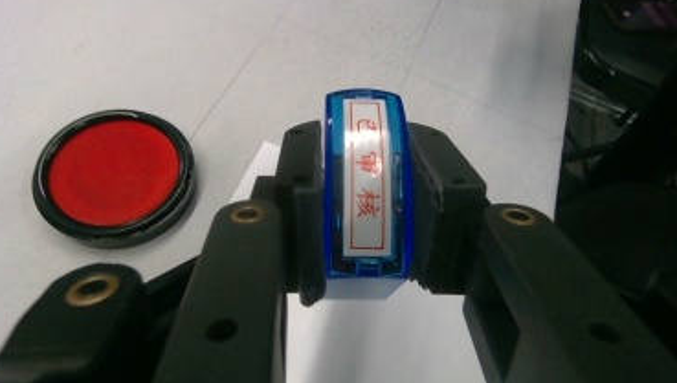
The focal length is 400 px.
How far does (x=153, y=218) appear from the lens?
0.572 feet

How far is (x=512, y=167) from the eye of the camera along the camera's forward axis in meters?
0.24

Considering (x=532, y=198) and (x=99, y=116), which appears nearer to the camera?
(x=99, y=116)

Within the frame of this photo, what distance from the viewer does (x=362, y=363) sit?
172 millimetres

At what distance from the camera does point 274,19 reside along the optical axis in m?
0.26

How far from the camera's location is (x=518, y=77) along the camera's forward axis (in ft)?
0.90

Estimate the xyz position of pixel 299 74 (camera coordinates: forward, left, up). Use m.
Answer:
(0.242, 0.024, 0.071)

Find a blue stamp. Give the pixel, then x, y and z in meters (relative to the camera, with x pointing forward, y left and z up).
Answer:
(367, 195), at (0.097, -0.007, -0.001)

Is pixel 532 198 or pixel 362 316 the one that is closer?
pixel 362 316

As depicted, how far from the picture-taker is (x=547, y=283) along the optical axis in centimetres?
6.2

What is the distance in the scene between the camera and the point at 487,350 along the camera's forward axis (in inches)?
3.01

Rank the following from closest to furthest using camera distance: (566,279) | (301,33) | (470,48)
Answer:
(566,279) < (301,33) < (470,48)

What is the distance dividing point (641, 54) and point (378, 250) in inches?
31.50

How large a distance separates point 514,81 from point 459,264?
222 mm

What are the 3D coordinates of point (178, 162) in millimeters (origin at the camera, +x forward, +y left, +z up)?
(189, 76, 14)

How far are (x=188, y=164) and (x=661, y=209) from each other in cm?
28.4

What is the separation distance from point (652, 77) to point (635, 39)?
0.08m

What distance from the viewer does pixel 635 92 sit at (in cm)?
66.9
